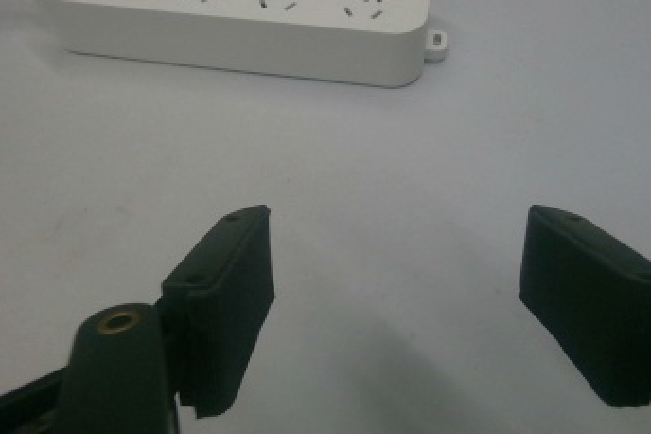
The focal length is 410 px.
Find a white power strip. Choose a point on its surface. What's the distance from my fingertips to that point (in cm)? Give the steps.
Where the fingertips would meet: at (383, 230), depth: about 11.2 cm
White power strip: at (335, 31), depth: about 19.0 cm
Forward = object depth - fingertip depth = 19.0 - 11.2 = 7.8 cm
Right of the fingertips: about -1.6 cm
Down from the fingertips: about -8.8 cm
Straight-line distance = sqrt(forward^2 + right^2 + down^2) = sqrt(7.8^2 + (-1.6)^2 + (-8.8)^2) = 11.9 cm
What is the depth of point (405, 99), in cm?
20.8
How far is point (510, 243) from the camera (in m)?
0.162
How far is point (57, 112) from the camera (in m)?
0.200
